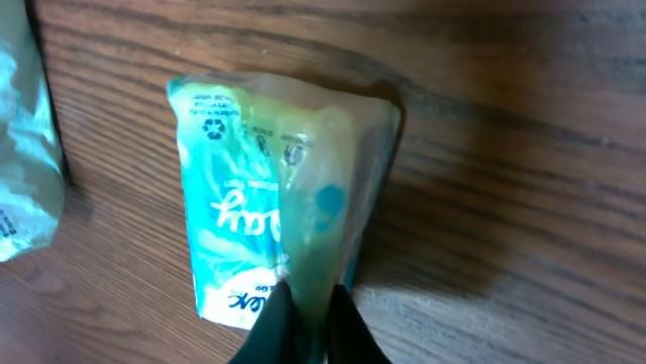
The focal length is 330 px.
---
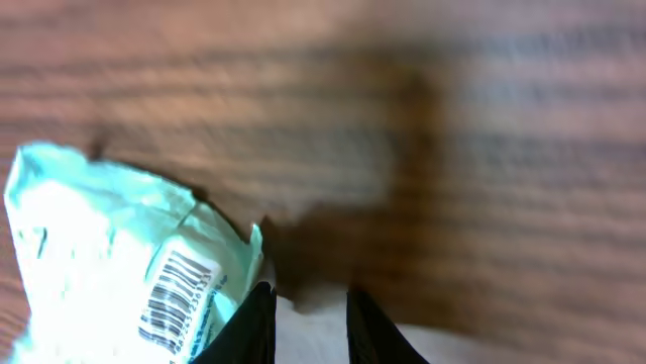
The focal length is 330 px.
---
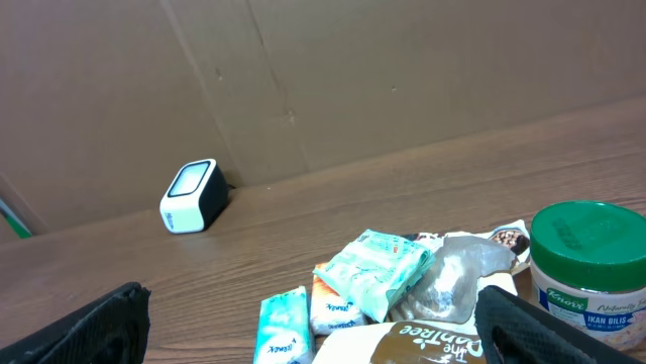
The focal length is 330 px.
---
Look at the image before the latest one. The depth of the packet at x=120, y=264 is 9.2 centimeters.
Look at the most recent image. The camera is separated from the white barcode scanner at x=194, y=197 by 55.5 centimeters.
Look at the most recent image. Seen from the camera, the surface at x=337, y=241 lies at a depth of 42.9 centimeters.
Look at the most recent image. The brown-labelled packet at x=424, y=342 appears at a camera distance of 19.6 centimeters.
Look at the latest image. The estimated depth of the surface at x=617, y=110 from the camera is 50.0 centimeters.
